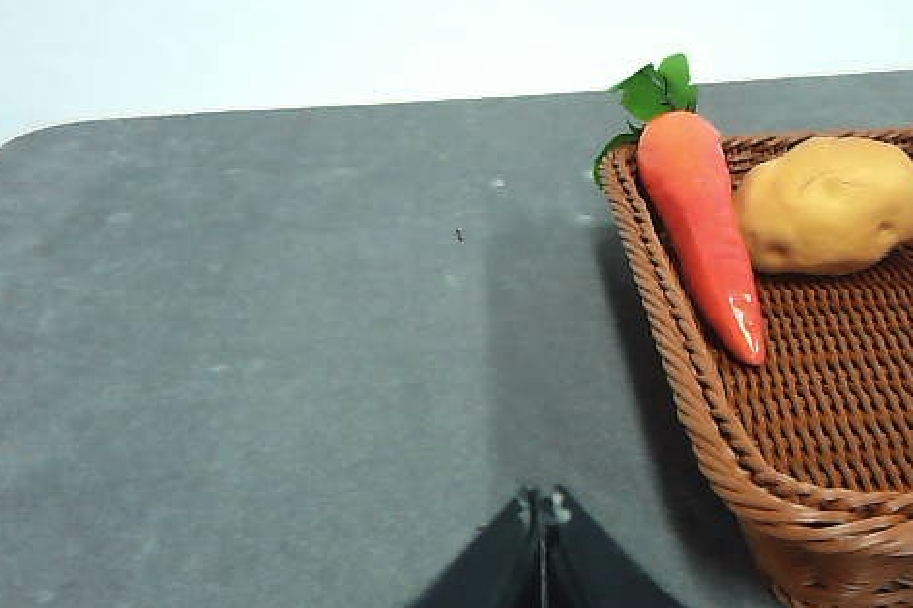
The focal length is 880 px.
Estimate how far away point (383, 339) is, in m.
0.41
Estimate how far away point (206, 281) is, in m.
0.46
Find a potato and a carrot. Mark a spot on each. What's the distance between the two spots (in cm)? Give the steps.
Potato: pixel (834, 202), depth ≈ 39.5 cm
Carrot: pixel (679, 157), depth ≈ 40.9 cm
Difference in the image plane ≈ 7.1 cm
Depth difference = 40.9 − 39.5 = 1.4 cm
Distance = √(difference in the image plane² + depth difference²) = √(7.1² + 1.4²) = 7.2 cm
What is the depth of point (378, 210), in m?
0.54
